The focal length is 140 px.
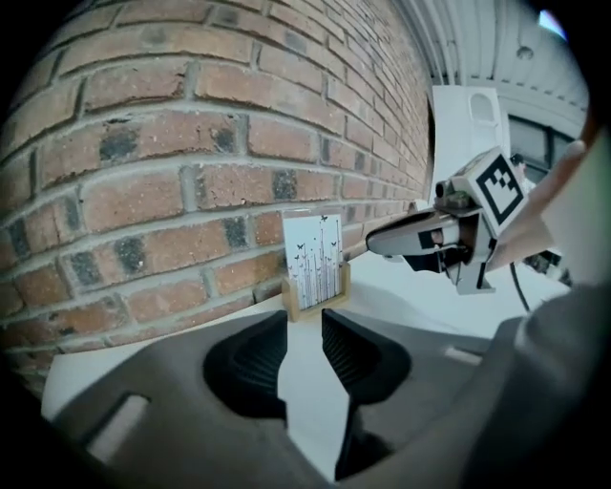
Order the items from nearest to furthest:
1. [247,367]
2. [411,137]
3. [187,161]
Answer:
[247,367] → [187,161] → [411,137]

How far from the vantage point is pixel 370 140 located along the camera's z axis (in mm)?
290

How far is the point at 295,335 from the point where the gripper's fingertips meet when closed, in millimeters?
90

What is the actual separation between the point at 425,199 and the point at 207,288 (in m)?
1.458

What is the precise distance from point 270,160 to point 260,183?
1.28 inches

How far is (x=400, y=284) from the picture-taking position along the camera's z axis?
0.266 meters

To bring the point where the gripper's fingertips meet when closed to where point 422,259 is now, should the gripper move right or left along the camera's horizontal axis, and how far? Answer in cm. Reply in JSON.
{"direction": "right", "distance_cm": 15.7}

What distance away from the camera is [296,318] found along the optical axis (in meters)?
0.186

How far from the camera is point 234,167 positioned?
5.54 inches

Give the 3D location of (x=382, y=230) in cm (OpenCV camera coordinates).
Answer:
(10.0, -1.5, 17.4)

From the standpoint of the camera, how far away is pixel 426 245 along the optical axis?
4.87 inches

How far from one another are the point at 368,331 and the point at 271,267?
179mm

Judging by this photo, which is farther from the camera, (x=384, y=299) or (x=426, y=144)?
(x=426, y=144)

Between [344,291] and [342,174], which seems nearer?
[344,291]

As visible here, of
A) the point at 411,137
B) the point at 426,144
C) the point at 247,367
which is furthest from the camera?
the point at 426,144

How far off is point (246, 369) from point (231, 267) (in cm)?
13.7

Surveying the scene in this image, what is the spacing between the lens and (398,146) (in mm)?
409

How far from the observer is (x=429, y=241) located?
0.121m

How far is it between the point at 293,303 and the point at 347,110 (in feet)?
1.142

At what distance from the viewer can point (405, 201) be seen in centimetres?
61.1

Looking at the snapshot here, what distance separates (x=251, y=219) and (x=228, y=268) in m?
0.072

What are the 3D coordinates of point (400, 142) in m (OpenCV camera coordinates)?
(0.353, -0.369, 0.415)

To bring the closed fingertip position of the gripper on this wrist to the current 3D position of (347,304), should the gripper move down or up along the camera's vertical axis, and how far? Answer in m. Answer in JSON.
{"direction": "down", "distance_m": 0.049}

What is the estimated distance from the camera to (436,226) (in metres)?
0.115

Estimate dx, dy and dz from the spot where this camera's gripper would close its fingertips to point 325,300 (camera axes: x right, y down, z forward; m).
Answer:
(0.023, 0.039, 0.107)

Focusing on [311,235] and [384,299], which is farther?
[384,299]

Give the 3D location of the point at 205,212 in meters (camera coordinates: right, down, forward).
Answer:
(-0.108, -0.032, 0.137)
